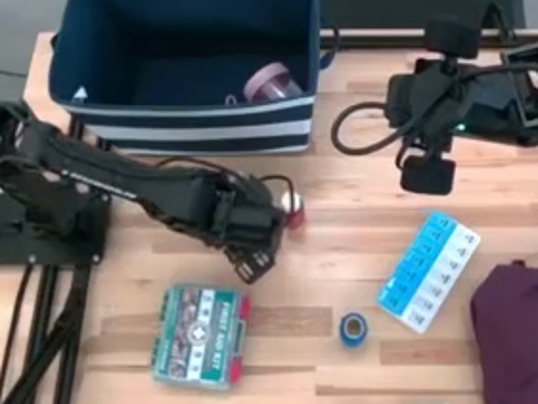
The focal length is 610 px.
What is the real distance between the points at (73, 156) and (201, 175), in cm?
15.0
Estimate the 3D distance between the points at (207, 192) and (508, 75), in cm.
40.1
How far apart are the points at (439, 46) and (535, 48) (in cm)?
11.9
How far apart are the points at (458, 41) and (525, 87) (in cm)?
13.7
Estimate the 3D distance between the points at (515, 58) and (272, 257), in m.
0.50
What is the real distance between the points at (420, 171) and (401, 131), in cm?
6.4
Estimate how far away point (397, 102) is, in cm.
58.6
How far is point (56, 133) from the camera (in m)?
0.68
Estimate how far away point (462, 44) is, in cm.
64.4
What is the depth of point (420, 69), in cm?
65.6
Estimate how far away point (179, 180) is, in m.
0.74
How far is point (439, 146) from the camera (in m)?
0.65
